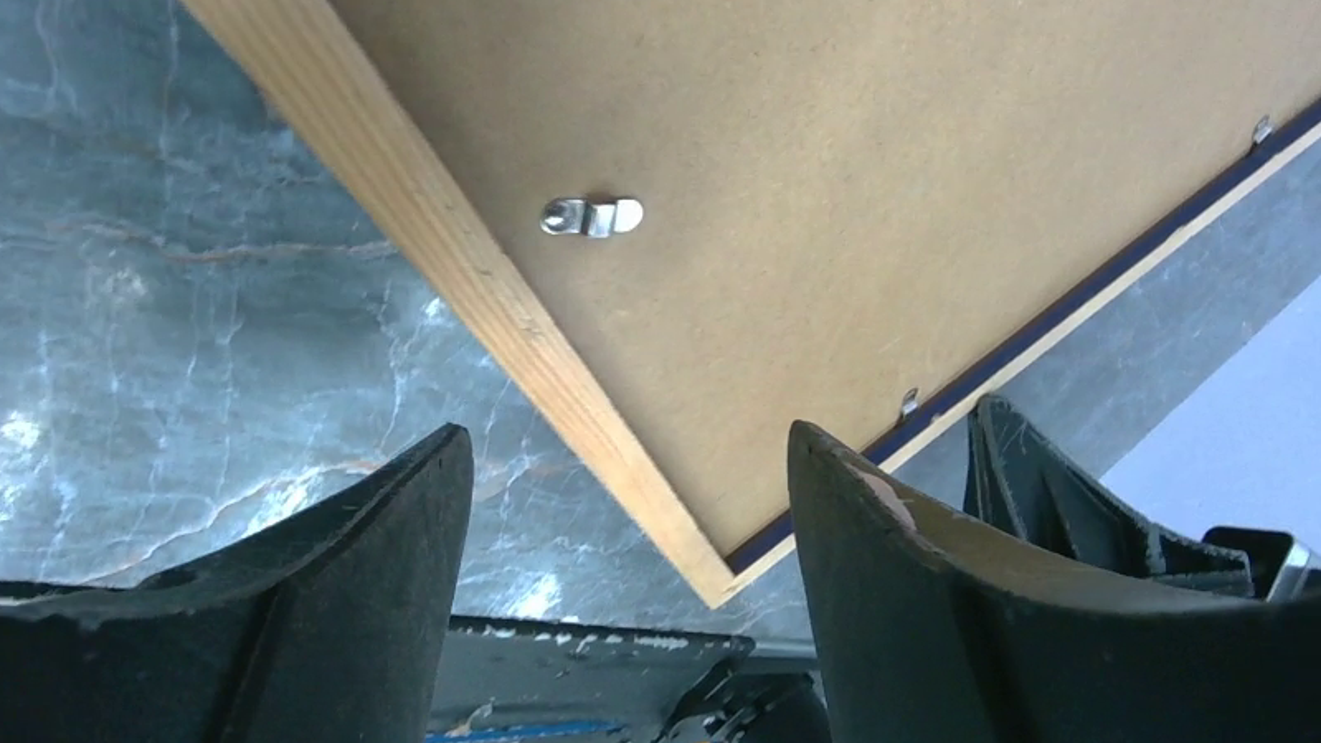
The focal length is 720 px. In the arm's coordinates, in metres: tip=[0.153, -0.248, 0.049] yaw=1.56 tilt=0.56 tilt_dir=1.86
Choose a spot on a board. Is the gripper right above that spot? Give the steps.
Board: at (899, 132)
Where the gripper would land: (556, 355)
Gap right in the image ≈ 0.109 m
Gap up in the image ≈ 0.028 m
Image right, in the arm's axes = (cos(yaw), sin(yaw)) = (cos(1.56), sin(1.56)) = (0.011, 1.000)
Image up, in the arm's axes = (-sin(yaw), cos(yaw)) = (-1.000, 0.011)
Move = gap right × image right + gap up × image up = 0.109 × (0.011, 1.000) + 0.028 × (-1.000, 0.011) = (-0.027, 0.109) m
New position = tip + move = (0.153, -0.248) + (-0.027, 0.109) = (0.126, -0.139) m
Distance to move = √((-0.027)² + 0.109²) = 0.112 m
Lined up (within 0.02 m)? 0.112 ≥ 0.02, so no
